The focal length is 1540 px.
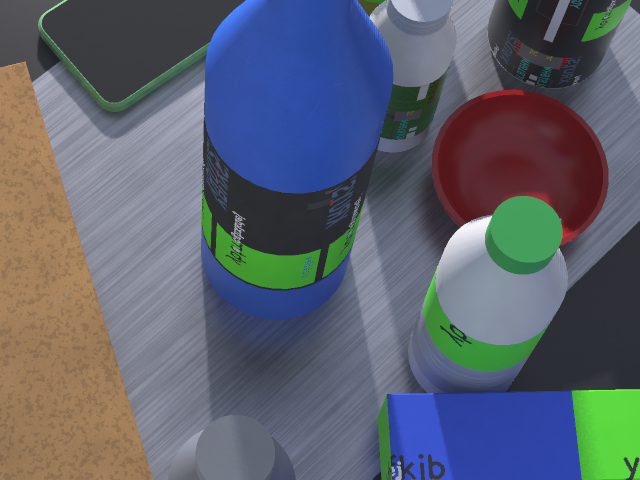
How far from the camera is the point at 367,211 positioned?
800 millimetres

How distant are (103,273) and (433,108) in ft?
0.617

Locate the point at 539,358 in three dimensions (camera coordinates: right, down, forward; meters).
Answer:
(0.111, 0.060, 0.776)

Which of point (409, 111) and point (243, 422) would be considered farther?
point (409, 111)

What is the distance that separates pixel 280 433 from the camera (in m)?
0.749

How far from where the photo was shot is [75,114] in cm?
80.9

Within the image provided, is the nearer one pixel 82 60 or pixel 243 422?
pixel 243 422

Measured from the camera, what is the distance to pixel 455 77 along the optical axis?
83.7 cm

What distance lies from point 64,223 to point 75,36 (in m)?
0.152

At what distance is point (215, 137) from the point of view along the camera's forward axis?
631 mm

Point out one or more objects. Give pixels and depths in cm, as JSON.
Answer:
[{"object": "bottle", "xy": [490, 299], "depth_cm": 65.2}]

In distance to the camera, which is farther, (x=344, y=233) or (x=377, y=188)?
(x=377, y=188)

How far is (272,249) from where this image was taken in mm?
691

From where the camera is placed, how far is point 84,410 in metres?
0.671

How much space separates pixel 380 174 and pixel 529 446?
0.174 metres

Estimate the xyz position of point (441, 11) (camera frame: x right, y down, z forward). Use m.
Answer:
(0.056, -0.106, 0.712)

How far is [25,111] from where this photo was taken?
2.383ft

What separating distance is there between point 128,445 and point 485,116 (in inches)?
10.73
